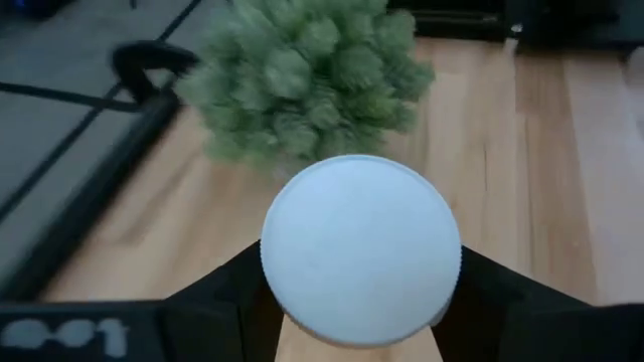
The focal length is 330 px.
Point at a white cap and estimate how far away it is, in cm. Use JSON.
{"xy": [360, 240], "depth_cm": 7.1}
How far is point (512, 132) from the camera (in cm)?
26.2
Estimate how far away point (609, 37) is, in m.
0.286
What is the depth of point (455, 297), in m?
0.074
